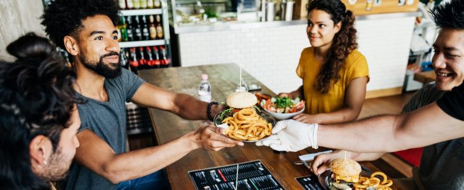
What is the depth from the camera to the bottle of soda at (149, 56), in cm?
425.0
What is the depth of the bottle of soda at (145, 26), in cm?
416.4
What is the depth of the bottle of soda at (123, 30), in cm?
403.5
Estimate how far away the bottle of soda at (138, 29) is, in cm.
414.8
